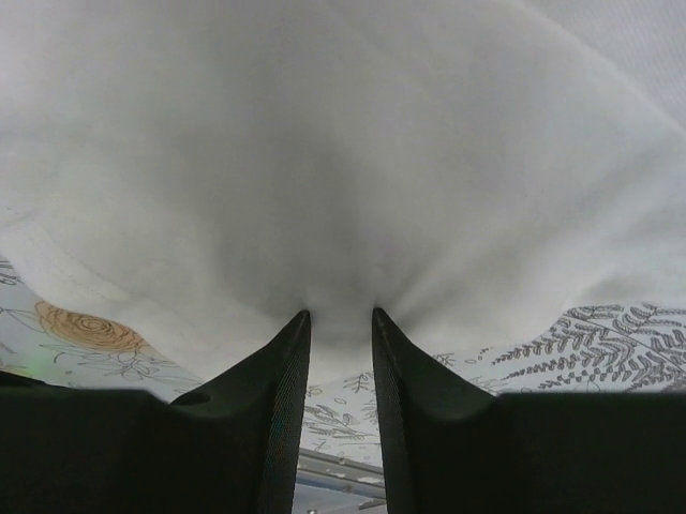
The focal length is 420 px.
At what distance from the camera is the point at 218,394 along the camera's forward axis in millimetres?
73

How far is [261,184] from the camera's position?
0.346ft

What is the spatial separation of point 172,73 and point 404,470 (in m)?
0.087

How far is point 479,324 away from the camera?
0.152 m

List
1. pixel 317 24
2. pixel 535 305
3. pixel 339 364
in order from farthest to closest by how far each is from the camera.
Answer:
pixel 339 364, pixel 535 305, pixel 317 24

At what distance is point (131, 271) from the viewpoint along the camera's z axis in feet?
0.424

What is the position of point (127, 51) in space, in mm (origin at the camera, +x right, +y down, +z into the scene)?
(-43, -42, 83)

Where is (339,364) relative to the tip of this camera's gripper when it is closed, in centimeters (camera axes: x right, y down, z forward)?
(0.0, 2.3, 2.3)

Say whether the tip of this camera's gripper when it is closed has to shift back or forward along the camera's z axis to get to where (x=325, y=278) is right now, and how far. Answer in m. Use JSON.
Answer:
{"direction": "back", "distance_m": 0.018}

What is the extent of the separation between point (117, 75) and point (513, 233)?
0.105 meters

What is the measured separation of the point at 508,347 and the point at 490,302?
36 mm

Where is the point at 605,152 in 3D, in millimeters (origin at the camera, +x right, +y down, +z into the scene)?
(63, -26, 100)

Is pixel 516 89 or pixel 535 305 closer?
pixel 516 89

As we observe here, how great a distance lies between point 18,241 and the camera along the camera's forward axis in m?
0.117

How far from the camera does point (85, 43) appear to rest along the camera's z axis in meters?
0.082

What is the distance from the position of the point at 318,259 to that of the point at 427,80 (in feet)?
0.190

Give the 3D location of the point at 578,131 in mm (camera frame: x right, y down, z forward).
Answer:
(54, -30, 96)

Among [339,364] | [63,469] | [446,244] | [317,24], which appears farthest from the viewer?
[339,364]

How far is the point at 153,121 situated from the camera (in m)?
0.094

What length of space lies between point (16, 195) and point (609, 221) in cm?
15.7

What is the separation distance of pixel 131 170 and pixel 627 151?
0.121 metres

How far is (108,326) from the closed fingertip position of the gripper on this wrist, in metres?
0.083

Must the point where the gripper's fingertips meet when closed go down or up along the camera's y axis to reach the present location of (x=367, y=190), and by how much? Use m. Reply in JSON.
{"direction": "up", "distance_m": 0.037}

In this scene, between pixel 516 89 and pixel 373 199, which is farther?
pixel 373 199

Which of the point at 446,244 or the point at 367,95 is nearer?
the point at 367,95

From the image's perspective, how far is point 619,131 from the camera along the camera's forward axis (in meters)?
0.096

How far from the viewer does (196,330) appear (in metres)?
0.152
